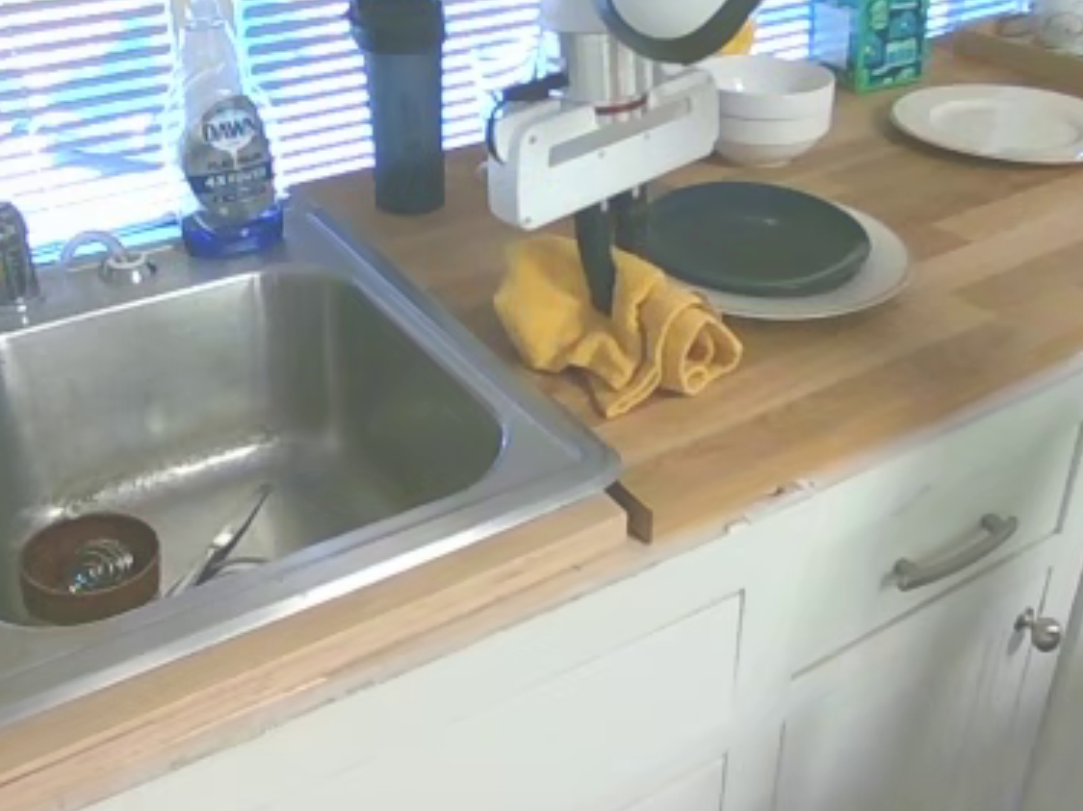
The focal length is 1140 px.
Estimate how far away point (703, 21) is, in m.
0.638
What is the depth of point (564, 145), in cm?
79.1
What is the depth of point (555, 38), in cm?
77.3
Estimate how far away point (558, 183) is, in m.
0.793
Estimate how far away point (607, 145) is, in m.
0.812
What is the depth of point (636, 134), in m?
0.827
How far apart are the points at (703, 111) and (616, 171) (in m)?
0.093
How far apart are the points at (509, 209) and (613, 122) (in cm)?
10.3
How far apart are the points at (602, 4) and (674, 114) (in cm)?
20.2
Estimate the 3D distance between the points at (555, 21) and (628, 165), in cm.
12.5
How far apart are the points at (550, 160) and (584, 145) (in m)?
0.034
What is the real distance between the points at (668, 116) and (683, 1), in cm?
21.7
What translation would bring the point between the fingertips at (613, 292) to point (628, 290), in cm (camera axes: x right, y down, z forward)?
1.0, -0.3, -0.7
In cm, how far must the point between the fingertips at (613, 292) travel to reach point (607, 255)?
4.4
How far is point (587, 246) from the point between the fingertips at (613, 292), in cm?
4.9
